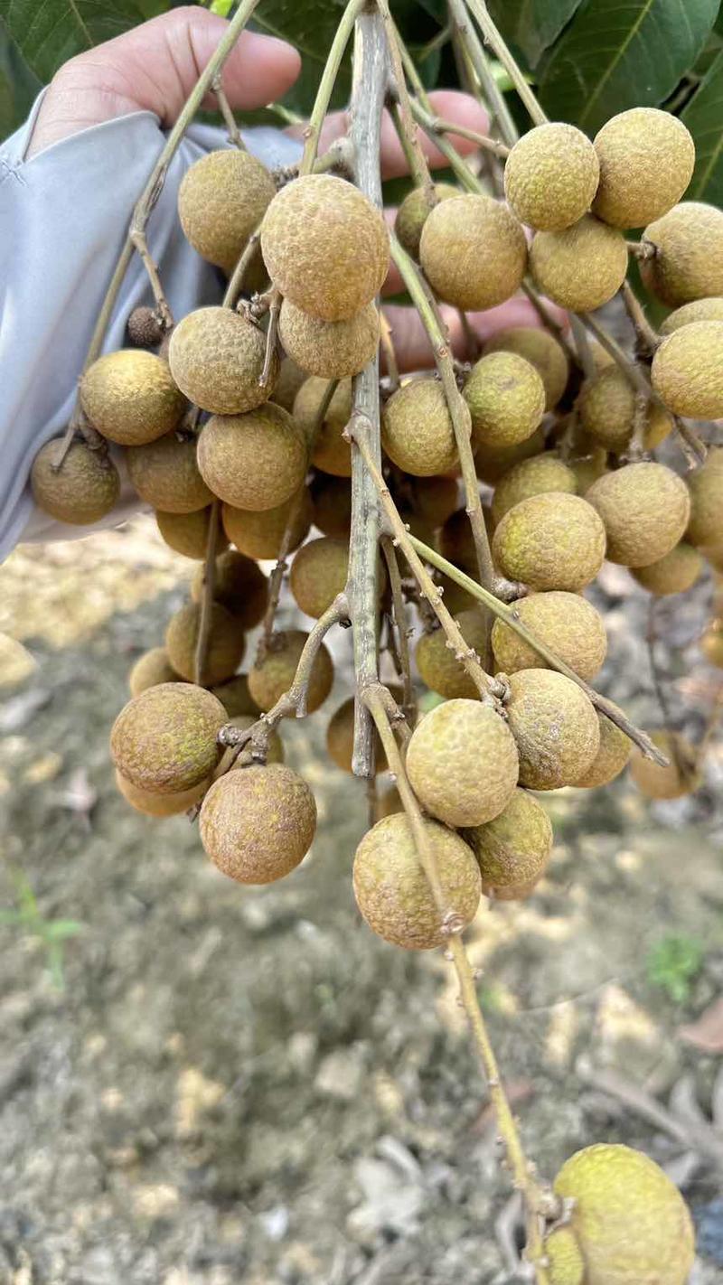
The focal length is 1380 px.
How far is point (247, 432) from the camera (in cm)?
29.4
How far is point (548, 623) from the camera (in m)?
0.277
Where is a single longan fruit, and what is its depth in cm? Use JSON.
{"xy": [325, 246], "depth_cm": 25.3}
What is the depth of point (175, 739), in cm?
28.4
